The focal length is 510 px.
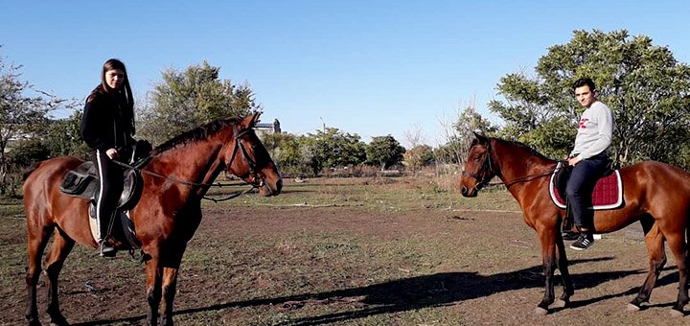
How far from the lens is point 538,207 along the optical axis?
6.36 m

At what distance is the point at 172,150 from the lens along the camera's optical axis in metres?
4.98

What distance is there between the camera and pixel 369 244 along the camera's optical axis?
10.7 metres

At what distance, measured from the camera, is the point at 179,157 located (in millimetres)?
4902

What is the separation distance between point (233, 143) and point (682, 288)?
17.4ft

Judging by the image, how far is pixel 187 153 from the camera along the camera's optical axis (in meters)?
4.89

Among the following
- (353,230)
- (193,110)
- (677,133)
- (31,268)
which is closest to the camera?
(31,268)

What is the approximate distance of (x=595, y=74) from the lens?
19156mm

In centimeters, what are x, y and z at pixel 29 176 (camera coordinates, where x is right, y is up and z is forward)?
(-359, -16, 574)

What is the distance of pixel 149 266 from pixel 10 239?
27.0ft

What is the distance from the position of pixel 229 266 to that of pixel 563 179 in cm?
533

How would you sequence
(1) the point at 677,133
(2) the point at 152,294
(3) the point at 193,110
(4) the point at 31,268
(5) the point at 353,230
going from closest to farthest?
(2) the point at 152,294 → (4) the point at 31,268 → (5) the point at 353,230 → (1) the point at 677,133 → (3) the point at 193,110

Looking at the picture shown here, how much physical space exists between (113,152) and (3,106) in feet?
58.8

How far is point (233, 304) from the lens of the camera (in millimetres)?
6258

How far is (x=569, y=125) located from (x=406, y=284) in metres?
15.7

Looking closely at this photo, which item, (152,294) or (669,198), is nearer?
(152,294)

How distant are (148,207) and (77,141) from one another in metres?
28.8

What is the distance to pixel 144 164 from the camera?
495 cm

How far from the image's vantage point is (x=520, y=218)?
48.9 ft

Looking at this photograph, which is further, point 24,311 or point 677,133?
point 677,133

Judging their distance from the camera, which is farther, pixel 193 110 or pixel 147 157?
pixel 193 110

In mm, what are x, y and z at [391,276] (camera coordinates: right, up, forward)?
(727, -1777, 7910)

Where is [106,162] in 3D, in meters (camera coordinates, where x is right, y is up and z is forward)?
(-2.25, 0.00, 4.77)
